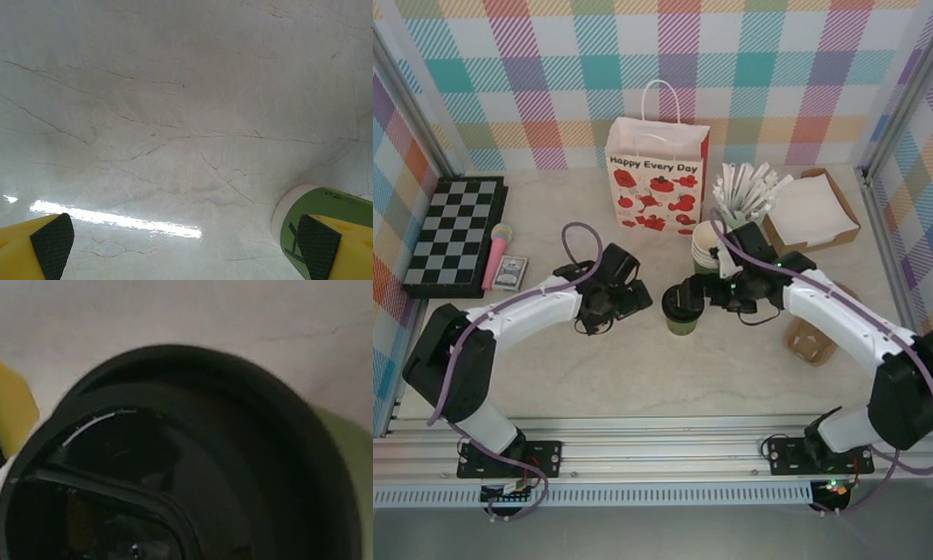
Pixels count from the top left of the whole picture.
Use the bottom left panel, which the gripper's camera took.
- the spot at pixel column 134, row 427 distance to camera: 0.12 m.
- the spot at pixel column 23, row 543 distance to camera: 0.13 m.
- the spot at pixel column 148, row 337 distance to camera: 0.27 m.
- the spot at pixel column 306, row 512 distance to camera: 0.11 m.
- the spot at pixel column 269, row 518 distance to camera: 0.10 m.
